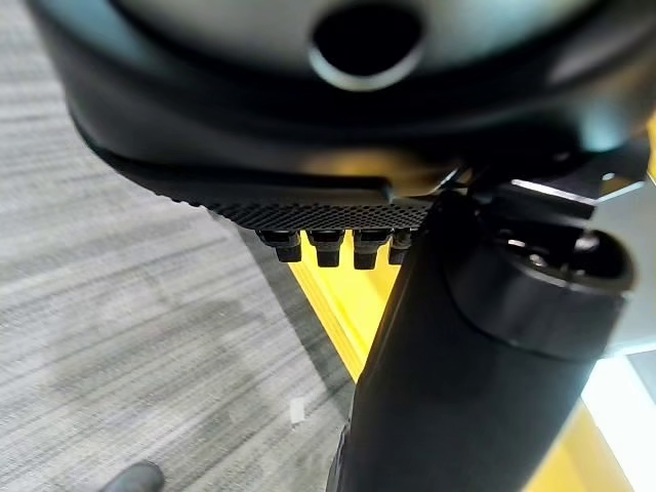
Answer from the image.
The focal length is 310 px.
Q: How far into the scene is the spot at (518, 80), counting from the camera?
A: Relative to the camera, the spot at (518, 80) sits at a depth of 1.8 in.
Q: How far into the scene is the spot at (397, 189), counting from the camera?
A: Relative to the camera, the spot at (397, 189) sits at a depth of 2.6 in.
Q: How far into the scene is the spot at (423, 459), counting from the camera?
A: Relative to the camera, the spot at (423, 459) sits at a depth of 2.7 in.
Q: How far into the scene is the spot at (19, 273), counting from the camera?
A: Relative to the camera, the spot at (19, 273) sits at a depth of 16.3 in.
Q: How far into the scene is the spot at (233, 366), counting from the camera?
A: Relative to the camera, the spot at (233, 366) sits at a depth of 20.1 in.
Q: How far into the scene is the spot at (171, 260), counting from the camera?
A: Relative to the camera, the spot at (171, 260) sits at a depth of 20.2 in.
